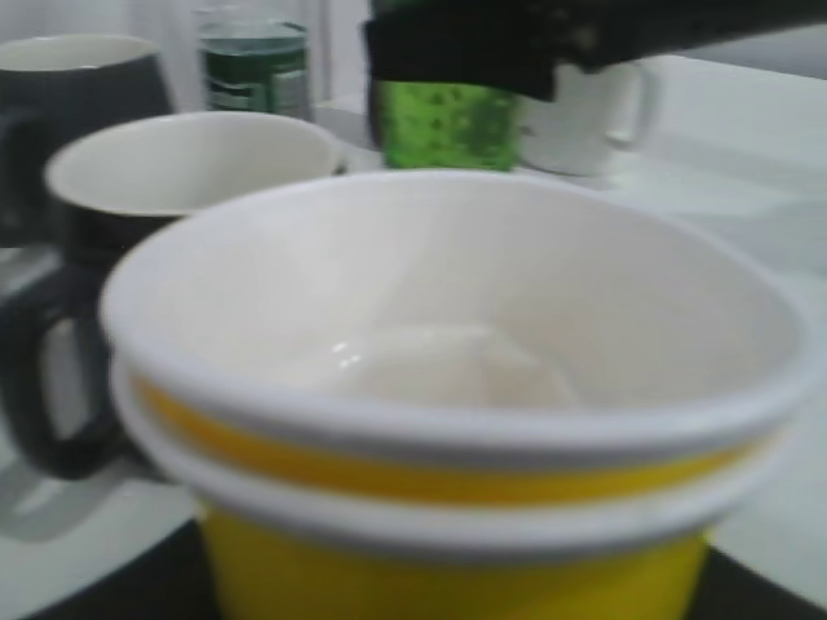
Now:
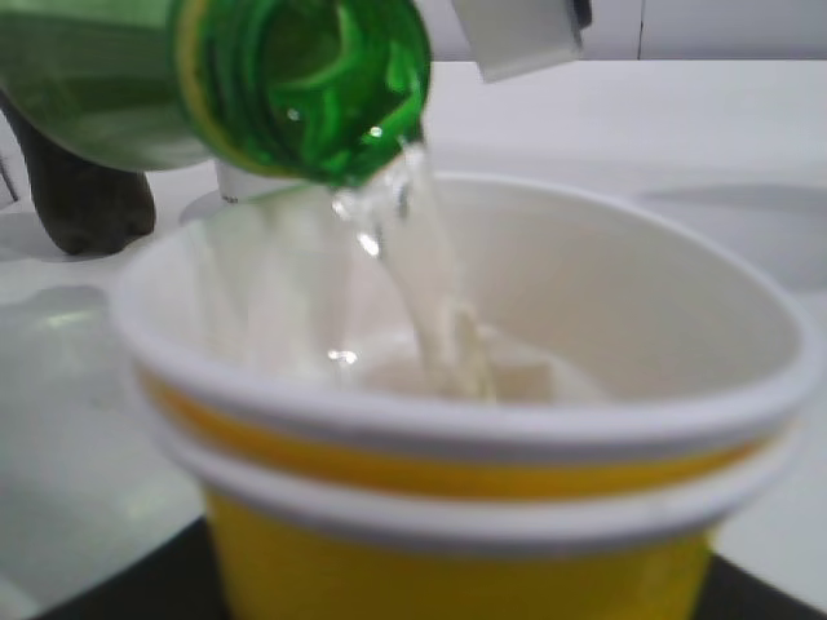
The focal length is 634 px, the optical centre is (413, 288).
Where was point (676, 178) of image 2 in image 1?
out of view
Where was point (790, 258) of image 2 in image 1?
out of view
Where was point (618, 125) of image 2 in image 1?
out of view
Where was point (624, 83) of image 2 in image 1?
out of view
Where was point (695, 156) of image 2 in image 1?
out of view
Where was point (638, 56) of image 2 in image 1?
out of view
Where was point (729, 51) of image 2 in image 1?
out of view
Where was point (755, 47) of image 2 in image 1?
out of view
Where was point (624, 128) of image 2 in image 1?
out of view
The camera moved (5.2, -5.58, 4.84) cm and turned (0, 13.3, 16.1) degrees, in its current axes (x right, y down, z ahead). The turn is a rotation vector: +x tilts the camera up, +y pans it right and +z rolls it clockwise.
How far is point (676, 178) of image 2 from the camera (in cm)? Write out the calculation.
Same point in image 1: out of view, so can't triangulate
Depth by eye ≈ 39.3 cm
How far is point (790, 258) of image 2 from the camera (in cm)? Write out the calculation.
Same point in image 1: out of view, so can't triangulate
Depth by eye ≈ 30.8 cm
